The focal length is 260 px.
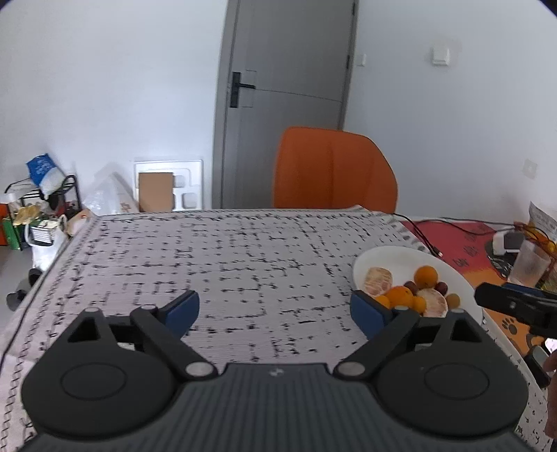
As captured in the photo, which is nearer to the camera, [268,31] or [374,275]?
[374,275]

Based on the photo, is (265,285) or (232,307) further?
(265,285)

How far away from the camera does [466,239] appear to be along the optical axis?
1.851ft

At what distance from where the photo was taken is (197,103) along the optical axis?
141.2 centimetres

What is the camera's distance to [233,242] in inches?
16.38

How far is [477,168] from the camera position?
0.74 m

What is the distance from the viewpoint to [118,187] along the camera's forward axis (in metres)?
1.38

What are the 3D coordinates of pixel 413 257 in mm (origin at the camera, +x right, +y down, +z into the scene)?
(223, 42, 380)

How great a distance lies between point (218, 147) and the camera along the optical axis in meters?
1.57

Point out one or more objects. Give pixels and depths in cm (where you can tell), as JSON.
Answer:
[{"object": "clear glass", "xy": [527, 264]}, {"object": "orange chair", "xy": [334, 170], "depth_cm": 84.1}]

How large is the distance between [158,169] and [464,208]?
1685 millimetres

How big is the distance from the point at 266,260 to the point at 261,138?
1395 mm

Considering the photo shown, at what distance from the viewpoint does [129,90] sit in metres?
1.24

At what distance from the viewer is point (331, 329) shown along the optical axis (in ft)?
0.92

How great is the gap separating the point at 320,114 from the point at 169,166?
3.475 ft

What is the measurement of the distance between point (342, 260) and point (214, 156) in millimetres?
1403

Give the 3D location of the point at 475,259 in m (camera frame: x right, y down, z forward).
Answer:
(0.462, 0.065, 0.470)
